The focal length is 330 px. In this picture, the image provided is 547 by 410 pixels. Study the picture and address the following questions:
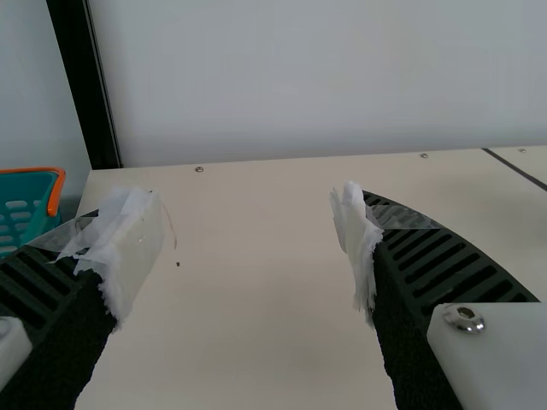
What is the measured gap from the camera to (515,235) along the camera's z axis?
0.494m

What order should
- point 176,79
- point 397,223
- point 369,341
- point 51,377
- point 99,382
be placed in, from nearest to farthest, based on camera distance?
point 51,377, point 397,223, point 99,382, point 369,341, point 176,79

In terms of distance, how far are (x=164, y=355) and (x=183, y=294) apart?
0.069m

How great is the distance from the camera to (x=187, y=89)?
1.764 ft

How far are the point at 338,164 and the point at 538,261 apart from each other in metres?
0.329

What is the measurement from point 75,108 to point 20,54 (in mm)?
99

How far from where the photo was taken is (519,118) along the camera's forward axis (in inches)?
28.32

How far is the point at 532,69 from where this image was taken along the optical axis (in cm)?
65.2

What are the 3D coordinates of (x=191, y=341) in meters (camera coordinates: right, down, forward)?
(-0.080, 0.140, 0.326)

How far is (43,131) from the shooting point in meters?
0.525

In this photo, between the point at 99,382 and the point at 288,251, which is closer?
the point at 99,382

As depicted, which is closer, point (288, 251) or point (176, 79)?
point (288, 251)

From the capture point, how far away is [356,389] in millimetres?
306

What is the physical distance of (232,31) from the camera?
50.3cm

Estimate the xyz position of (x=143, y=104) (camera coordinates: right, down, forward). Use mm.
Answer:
(-211, -154, 537)

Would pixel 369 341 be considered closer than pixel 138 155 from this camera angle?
Yes

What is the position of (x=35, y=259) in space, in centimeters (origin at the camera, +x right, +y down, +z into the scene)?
(-6.2, 1.6, 8.6)

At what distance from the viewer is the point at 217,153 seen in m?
0.617

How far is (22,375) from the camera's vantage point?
6.5 centimetres

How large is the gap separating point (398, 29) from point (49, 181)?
57.7 centimetres

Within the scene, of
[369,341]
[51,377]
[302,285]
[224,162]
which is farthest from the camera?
[224,162]

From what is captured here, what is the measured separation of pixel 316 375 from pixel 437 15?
57.9 centimetres

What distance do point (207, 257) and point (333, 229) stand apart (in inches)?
7.07
